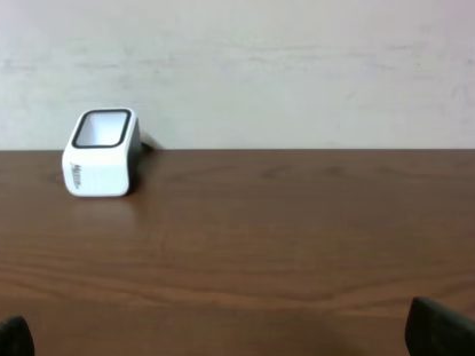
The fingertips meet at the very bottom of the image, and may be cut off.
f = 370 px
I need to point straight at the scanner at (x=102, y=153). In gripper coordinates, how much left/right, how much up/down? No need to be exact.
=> 0.14 m to the left, 0.07 m down
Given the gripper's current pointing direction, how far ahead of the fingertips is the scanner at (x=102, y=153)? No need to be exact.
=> 0.38 m
